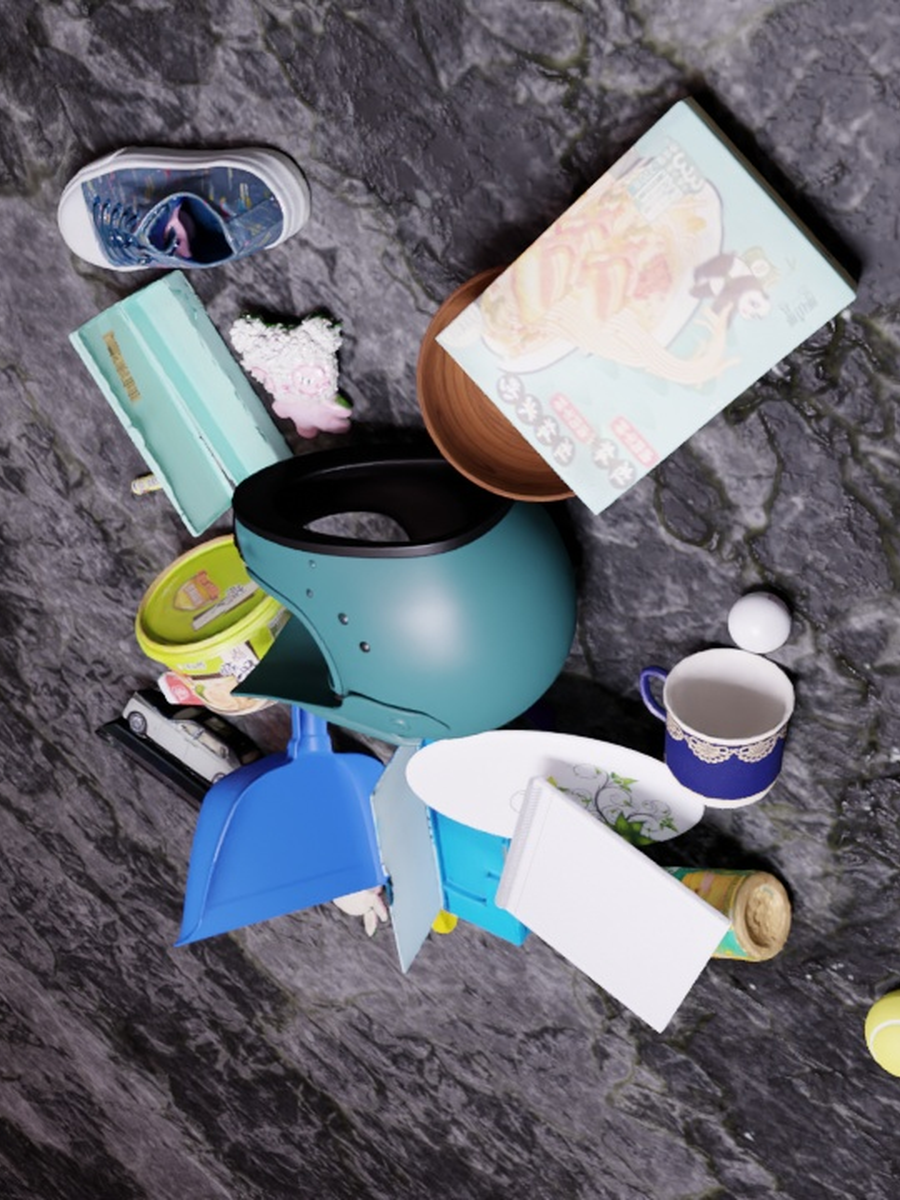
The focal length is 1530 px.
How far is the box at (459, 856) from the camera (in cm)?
132.5
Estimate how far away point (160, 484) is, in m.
1.296
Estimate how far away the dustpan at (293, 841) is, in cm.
136.5
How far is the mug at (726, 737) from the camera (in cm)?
106.6
